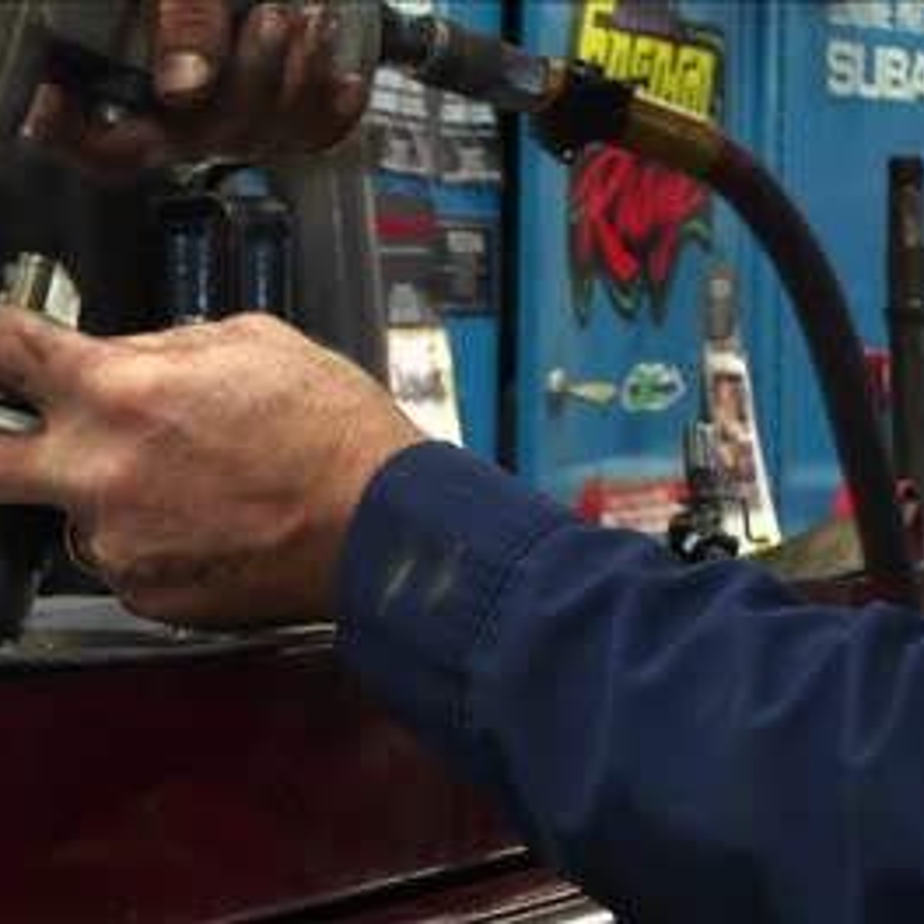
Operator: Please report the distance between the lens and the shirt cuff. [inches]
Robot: approx. 46.5 in
